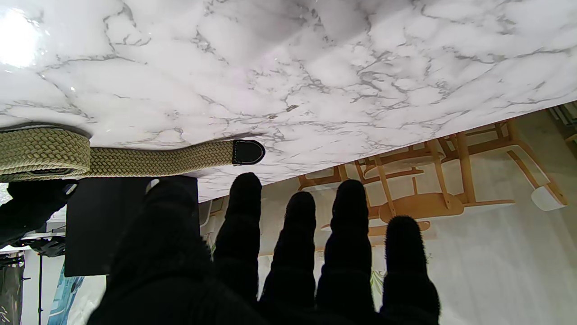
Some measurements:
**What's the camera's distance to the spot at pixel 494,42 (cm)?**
18 centimetres

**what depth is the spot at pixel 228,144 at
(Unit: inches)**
12 inches

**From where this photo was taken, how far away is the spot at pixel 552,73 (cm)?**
24 centimetres

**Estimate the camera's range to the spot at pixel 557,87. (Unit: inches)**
11 inches

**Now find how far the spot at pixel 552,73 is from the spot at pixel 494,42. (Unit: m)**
0.12 metres

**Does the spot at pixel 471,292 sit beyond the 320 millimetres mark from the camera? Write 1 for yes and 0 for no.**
1

